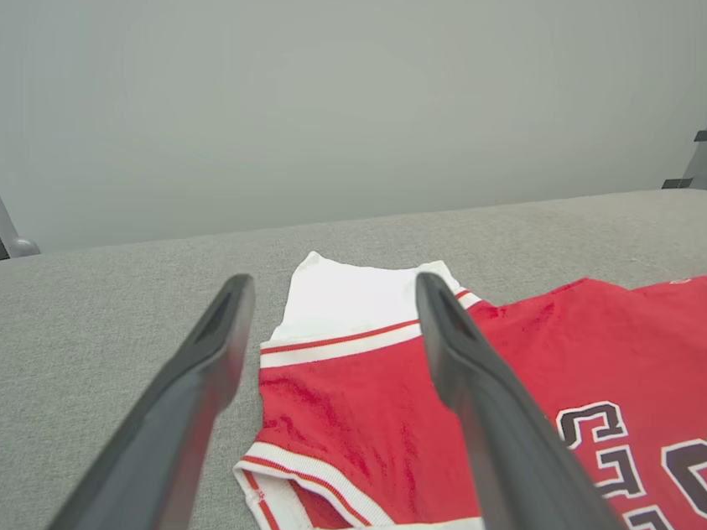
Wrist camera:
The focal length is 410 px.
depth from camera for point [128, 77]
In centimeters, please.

52.4 centimetres

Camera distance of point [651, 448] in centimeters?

23.7 centimetres

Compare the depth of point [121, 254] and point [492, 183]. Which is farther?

point [492, 183]

